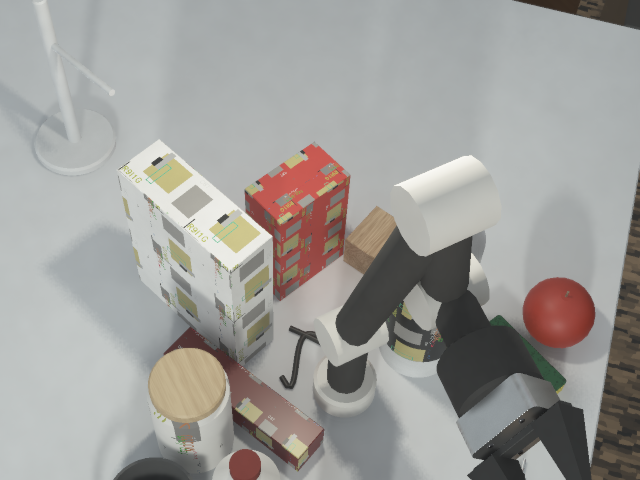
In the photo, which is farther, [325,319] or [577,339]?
[577,339]

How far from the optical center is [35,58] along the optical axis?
4.796ft

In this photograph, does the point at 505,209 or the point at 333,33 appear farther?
the point at 333,33

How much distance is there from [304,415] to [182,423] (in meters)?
0.16

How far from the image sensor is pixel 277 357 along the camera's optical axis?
1.23m

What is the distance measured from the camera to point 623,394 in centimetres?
216.7

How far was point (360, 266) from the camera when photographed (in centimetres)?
128.0

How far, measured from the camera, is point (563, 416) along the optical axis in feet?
2.58

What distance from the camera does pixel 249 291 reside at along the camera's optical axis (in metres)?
1.09

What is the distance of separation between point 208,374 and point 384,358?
0.26 meters

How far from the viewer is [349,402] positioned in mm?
1160

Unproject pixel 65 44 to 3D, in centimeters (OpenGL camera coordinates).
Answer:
(-35.5, 27.3, -147.8)

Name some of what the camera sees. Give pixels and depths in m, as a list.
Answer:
- box [301, 215]: 1.147 m

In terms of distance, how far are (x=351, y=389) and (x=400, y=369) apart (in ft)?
0.26

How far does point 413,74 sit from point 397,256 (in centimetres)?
69.9

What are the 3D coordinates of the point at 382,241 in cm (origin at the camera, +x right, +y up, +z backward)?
(7.4, -0.2, -125.8)

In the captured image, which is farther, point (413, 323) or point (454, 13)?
point (454, 13)

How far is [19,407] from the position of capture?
118.1 cm
